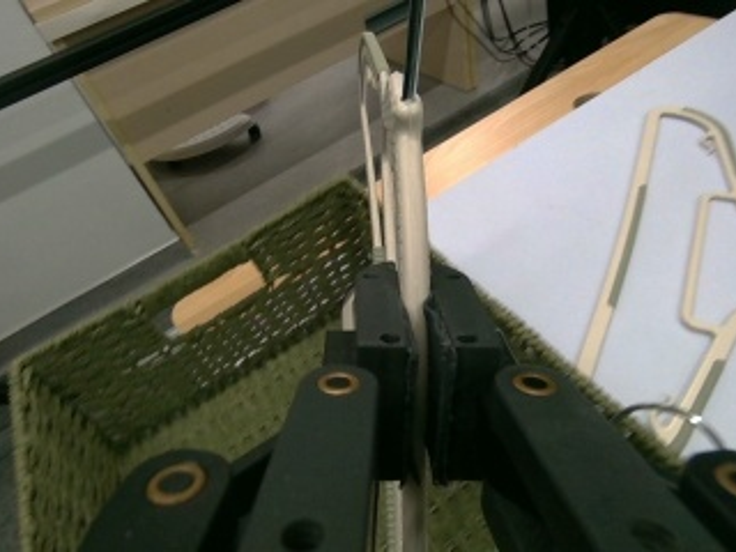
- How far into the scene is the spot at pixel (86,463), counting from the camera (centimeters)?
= 32
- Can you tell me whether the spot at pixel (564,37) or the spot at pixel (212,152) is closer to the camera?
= spot at pixel (564,37)
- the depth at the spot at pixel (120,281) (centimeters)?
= 145
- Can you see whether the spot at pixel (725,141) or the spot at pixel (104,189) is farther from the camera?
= spot at pixel (104,189)
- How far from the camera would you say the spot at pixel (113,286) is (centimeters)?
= 145
